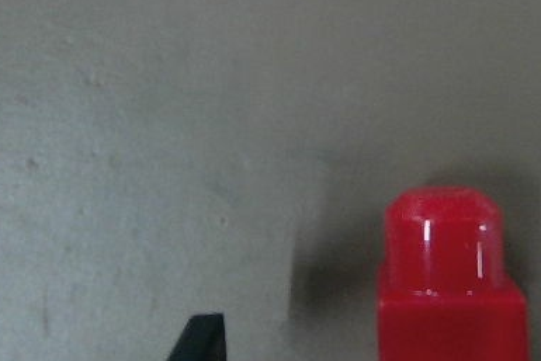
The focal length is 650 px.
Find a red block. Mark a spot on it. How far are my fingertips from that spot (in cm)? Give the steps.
Where the fingertips would meet: pixel (413, 329), depth ≈ 16.0 cm
Red block: pixel (451, 311), depth ≈ 13.4 cm
Forward = object depth − fingertip depth = 13.4 − 16.0 = -2.6 cm
Right of the fingertips ≈ 0.6 cm
Down from the fingertips ≈ -1.3 cm
Straight-line distance = √(forward² + right² + down²) = √((-2.6)² + 0.6² + (-1.3)²) = 3.0 cm
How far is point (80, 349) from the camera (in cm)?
16.8
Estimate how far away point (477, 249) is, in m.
0.139
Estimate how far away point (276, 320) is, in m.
0.166
